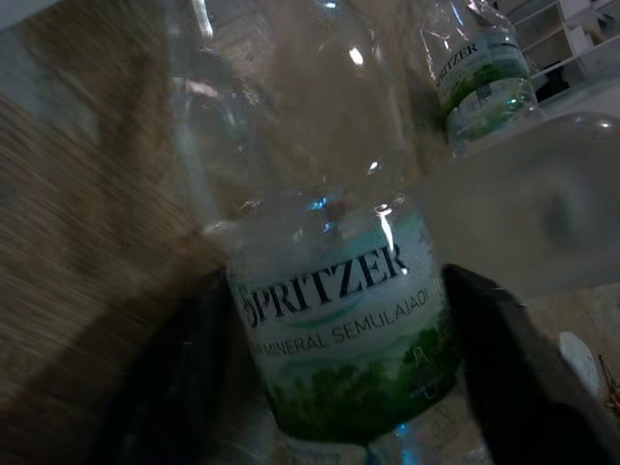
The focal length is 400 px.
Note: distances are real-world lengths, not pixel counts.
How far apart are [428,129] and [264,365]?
25.8cm

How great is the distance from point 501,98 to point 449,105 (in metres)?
0.036

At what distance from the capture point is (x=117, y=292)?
3.89 inches

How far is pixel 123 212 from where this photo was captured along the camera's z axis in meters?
0.106

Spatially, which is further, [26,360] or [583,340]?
[583,340]

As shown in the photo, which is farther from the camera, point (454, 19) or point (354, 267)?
point (454, 19)

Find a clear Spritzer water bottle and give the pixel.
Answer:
(340, 328)

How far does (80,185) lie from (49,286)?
0.027 metres

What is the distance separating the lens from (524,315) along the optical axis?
0.080 meters

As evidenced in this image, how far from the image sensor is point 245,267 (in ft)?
0.292

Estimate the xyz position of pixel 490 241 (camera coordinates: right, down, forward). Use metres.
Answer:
(0.064, 0.004, 0.141)

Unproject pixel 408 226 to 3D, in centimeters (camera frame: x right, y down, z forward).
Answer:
(2.2, -0.1, 9.0)

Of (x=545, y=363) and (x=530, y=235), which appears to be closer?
(x=545, y=363)

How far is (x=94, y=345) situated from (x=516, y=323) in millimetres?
93

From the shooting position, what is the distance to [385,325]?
8.2 cm

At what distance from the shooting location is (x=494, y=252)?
0.463ft

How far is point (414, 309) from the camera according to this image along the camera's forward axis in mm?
84

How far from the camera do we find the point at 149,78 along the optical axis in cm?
11.8
